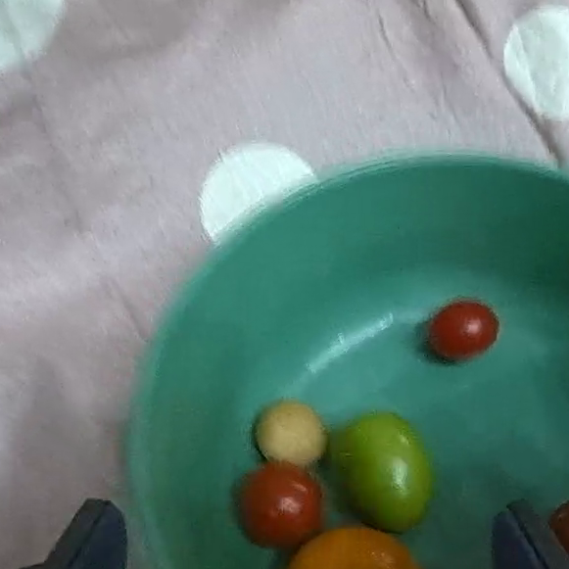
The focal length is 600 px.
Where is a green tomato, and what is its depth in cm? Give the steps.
Location: (380, 471)
Edges: (358, 416), (410, 529)
Span in the image = sqrt((410 - 358)^2 + (529 - 416)^2) = 124 px
Actual span ≈ 4.4 cm
Distance = focal length * actual span / span in the image = 600 * 4.4 / 124 = 21.3 cm
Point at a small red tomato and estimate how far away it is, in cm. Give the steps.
Location: (462, 330)
Edges: (425, 348), (496, 313)
Span in the image = sqrt((496 - 425)^2 + (348 - 313)^2) = 79 px
Actual span ≈ 3.4 cm
Distance = focal length * actual span / span in the image = 600 * 3.4 / 79 = 25.8 cm
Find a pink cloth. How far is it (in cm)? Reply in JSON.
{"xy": [20, 155], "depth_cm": 25.6}
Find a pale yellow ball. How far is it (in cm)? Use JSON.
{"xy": [290, 431], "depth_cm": 22.1}
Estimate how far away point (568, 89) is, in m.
0.310
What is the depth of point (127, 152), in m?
0.290
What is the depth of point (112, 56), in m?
0.262
